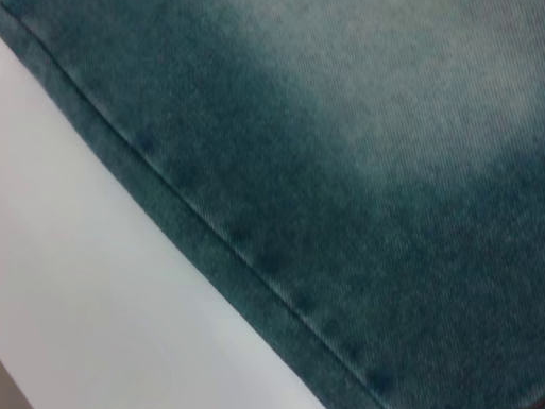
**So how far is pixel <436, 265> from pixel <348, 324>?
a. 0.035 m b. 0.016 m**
a.

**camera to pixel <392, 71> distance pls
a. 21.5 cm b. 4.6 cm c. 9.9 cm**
a.

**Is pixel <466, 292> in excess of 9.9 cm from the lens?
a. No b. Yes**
b.

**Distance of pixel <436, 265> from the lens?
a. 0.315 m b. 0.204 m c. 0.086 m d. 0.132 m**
b.

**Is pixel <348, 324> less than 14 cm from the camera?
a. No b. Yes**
a.

